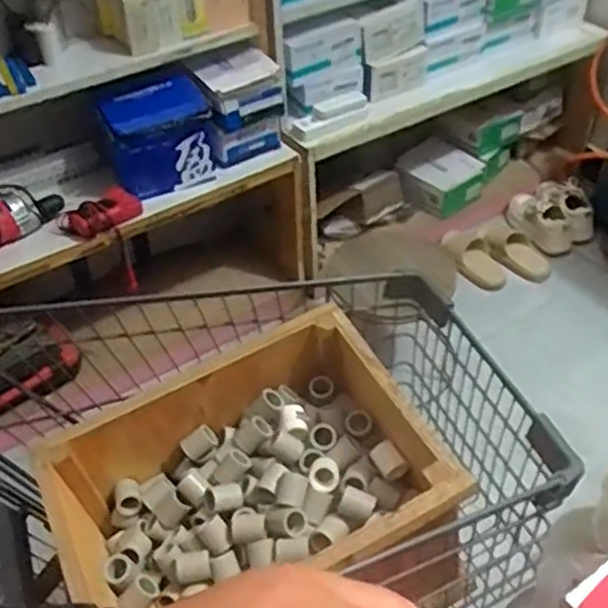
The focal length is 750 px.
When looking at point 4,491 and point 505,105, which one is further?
point 505,105

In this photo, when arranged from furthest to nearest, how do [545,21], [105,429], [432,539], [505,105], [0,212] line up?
[505,105] > [545,21] > [0,212] > [105,429] > [432,539]

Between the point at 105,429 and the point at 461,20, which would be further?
the point at 461,20

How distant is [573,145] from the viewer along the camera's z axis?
244.5cm

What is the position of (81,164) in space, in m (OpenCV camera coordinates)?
(-0.490, -0.307, 1.669)

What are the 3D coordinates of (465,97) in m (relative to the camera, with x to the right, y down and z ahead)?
(0.439, -0.561, 2.075)

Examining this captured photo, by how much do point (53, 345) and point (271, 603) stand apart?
1.564 meters

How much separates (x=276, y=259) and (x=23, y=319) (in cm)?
64.5

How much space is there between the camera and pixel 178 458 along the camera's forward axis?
98.1cm

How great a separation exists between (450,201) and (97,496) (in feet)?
5.115

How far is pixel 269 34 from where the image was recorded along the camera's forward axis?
162.3 centimetres

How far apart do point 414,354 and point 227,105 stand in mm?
750

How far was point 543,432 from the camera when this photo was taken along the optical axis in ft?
2.726

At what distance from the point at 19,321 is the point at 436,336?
0.979 meters

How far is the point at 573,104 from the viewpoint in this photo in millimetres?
2391

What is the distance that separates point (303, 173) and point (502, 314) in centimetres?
69.6

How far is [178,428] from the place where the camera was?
37.26 inches

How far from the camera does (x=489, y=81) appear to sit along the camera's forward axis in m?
2.076

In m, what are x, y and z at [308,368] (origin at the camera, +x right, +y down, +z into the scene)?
(0.006, 0.087, 1.008)

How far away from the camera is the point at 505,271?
2.125m

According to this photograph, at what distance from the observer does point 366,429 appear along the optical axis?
0.931 m

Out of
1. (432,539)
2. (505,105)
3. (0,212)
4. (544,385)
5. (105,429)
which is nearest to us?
(432,539)
